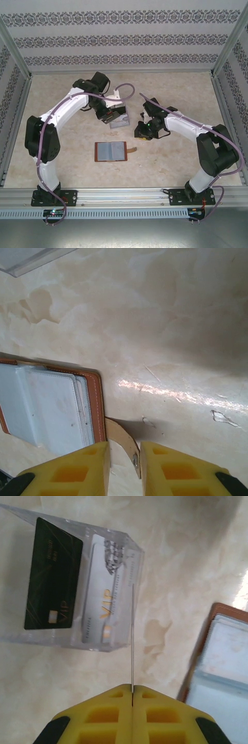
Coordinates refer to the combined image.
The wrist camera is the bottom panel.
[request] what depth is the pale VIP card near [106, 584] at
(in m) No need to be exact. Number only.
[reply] 0.18
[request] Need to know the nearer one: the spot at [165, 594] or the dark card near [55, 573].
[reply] dark card near [55, 573]
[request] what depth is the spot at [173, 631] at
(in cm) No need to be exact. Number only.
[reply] 22
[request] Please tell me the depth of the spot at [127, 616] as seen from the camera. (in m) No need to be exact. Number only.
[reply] 0.22
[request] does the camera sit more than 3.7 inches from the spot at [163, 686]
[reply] yes
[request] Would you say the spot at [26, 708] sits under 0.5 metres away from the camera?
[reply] yes
